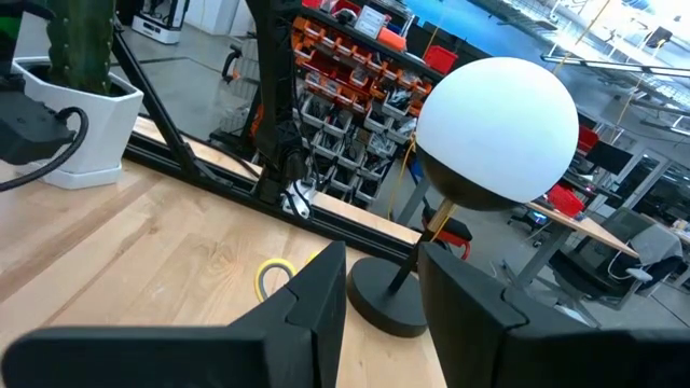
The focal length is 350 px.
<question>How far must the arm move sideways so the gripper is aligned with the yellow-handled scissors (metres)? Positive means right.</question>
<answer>-0.121</answer>
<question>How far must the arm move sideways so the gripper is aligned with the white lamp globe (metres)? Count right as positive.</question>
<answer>+0.162</answer>
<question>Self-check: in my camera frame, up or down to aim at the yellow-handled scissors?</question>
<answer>down</answer>
